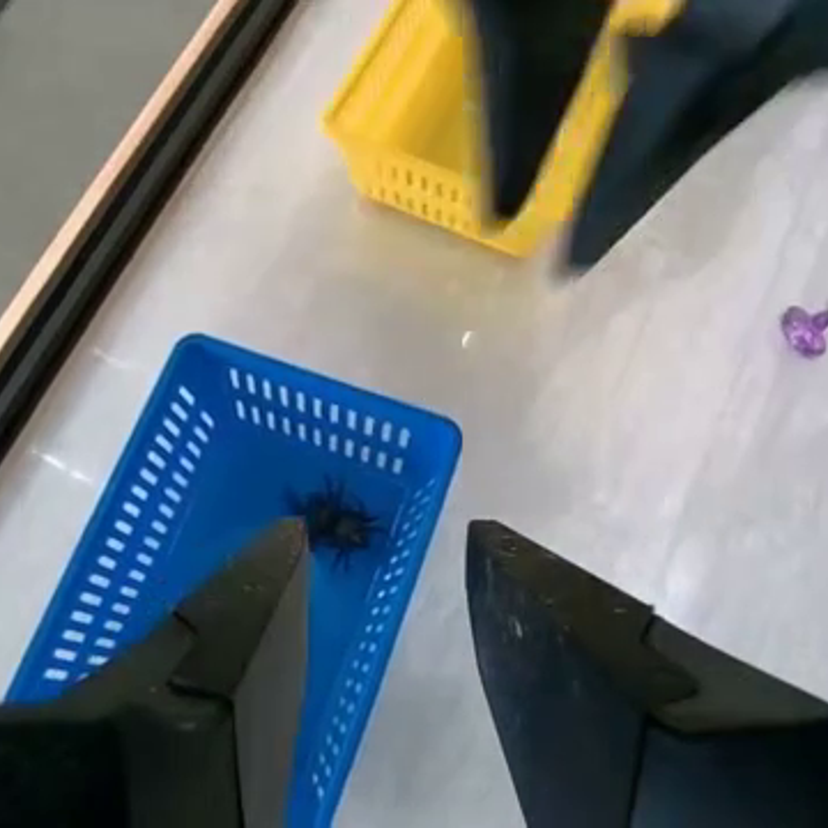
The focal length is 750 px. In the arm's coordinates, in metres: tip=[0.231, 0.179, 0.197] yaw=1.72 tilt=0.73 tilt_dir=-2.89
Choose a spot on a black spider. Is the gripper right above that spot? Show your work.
Black spider: pixel (334, 527)
Spot straight below the gripper: (394, 641)
Error right in the image: about -0.023 m
Error up in the image: about 0.051 m
Image right, in the arm's axes = (cos(yaw), sin(yaw)) = (cos(1.72), sin(1.72)) = (-0.149, 0.989)
Image up, in the arm's axes = (-sin(yaw), cos(yaw)) = (-0.989, -0.149)
Move = error right * image right + error up * image up = -0.023 * (-0.149, 0.989) + 0.051 * (-0.989, -0.149) = (-0.047, -0.030) m
New position = tip + move = (0.231, 0.179) + (-0.047, -0.030) = (0.184, 0.149) m
Length of the move = sqrt((-0.047)^2 + (-0.030)^2) = 0.056 m
Lined up (within 0.02 m)? 0.056 >= 0.02, so no
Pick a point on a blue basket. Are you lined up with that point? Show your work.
Blue basket: pixel (196, 511)
Spot straight below the gripper: (394, 641)
Error right in the image: about -0.081 m
Error up in the image: about 0.059 m
Image right, in the arm's axes = (cos(yaw), sin(yaw)) = (cos(1.72), sin(1.72)) = (-0.149, 0.989)
Image up, in the arm's axes = (-sin(yaw), cos(yaw)) = (-0.989, -0.149)
Move = error right * image right + error up * image up = -0.081 * (-0.149, 0.989) + 0.059 * (-0.989, -0.149) = (-0.046, -0.089) m
New position = tip + move = (0.231, 0.179) + (-0.046, -0.089) = (0.185, 0.090) m
Length of the move = sqrt((-0.046)^2 + (-0.089)^2) = 0.100 m
Lined up (within 0.02 m)? 0.100 >= 0.02, so no
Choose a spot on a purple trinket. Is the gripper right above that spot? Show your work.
Purple trinket: pixel (806, 330)
Spot straight below the gripper: (394, 641)
Error right in the image: about 0.187 m
Error up in the image: about 0.135 m
Image right, in the arm's axes = (cos(yaw), sin(yaw)) = (cos(1.72), sin(1.72)) = (-0.149, 0.989)
Image up, in the arm's axes = (-sin(yaw), cos(yaw)) = (-0.989, -0.149)
Move = error right * image right + error up * image up = 0.187 * (-0.149, 0.989) + 0.135 * (-0.989, -0.149) = (-0.161, 0.165) m
New position = tip + move = (0.231, 0.179) + (-0.161, 0.165) = (0.070, 0.344) m
Length of the move = sqrt((-0.161)^2 + 0.165^2) = 0.231 m
Lined up (within 0.02 m)? 0.231 >= 0.02, so no
